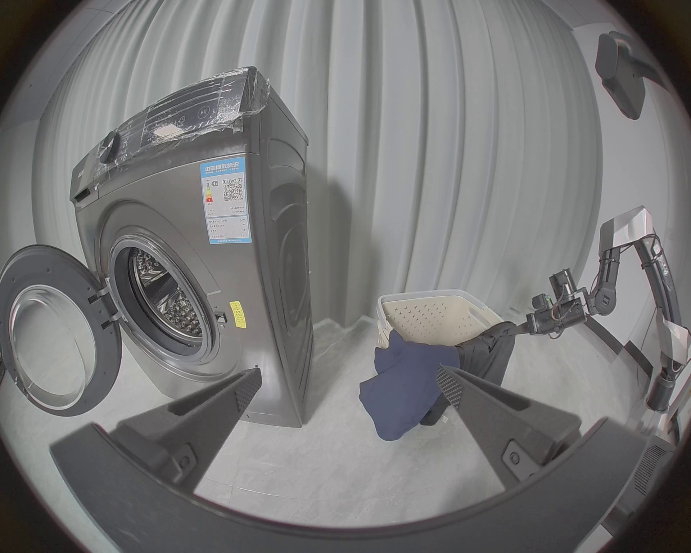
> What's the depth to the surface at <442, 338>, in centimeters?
71.5
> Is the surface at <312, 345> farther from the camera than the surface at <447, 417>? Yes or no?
Yes
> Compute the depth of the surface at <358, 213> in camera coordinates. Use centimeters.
71.7
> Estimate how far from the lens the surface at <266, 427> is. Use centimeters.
48.2
